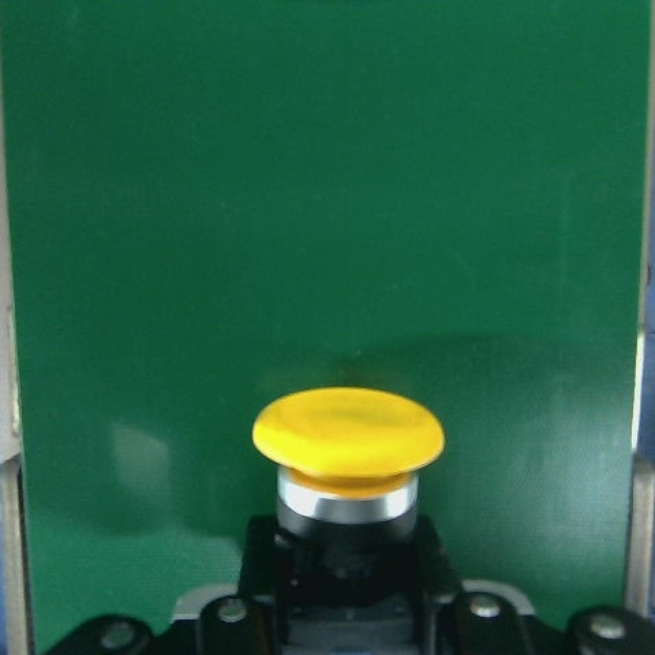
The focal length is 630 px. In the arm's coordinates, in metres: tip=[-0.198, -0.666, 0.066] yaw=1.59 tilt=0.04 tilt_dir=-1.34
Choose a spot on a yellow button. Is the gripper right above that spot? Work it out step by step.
Yellow button: pixel (344, 433)
Spot straight below the gripper: (337, 556)
Offset right in the image: about 0.001 m
Offset up in the image: about 0.039 m
Image right, in the arm's axes = (cos(yaw), sin(yaw)) = (cos(1.59), sin(1.59)) = (-0.019, 1.000)
Image up, in the arm's axes = (-sin(yaw), cos(yaw)) = (-1.000, -0.019)
Move = offset right * image right + offset up * image up = 0.001 * (-0.019, 1.000) + 0.039 * (-1.000, -0.019) = (-0.039, 0.000) m
Goal = tip + move = (-0.198, -0.666) + (-0.039, 0.000) = (-0.237, -0.666) m
Distance to move = sqrt((-0.039)^2 + 0.000^2) = 0.039 m
Lined up (within 0.02 m)? 0.039 >= 0.02, so no
